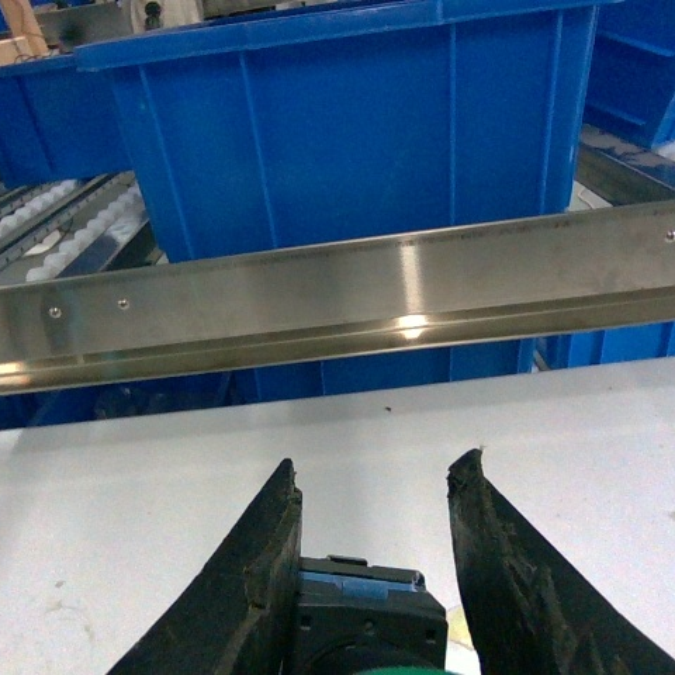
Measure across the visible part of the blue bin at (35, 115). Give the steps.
True size ≈ 16.9 cm
Edges: (26, 62), (47, 180)
Apparent size = √((47 − 26)² + (180 − 62)²) = 120 px
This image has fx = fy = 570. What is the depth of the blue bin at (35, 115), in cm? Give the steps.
Depth = focal length × true size / apparent size = 570 × 16.9 / 120 = 80.3 cm
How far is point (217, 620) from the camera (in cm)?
6.5
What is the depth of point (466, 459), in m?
0.096
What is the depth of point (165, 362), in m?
0.463
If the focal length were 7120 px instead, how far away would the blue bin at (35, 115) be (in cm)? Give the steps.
Depth = focal length × true size / apparent size = 7120 × 16.9 / 120 = 1002.7 cm
